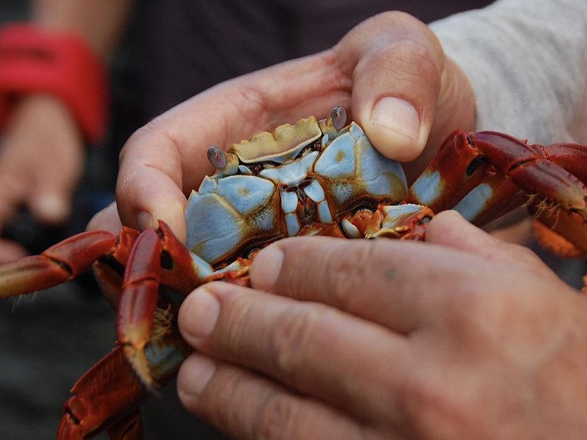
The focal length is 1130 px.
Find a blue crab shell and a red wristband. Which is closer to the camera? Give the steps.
Blue crab shell: at (289, 190), depth ≈ 36.0 cm
Red wristband: at (44, 74), depth ≈ 58.1 cm
Comparison: 36.0 < 58.1
Closer: blue crab shell
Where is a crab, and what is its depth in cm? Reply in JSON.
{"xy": [306, 201], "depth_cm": 36.2}
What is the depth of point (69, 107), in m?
0.59
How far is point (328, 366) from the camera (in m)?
0.28
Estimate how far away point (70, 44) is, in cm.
59.7
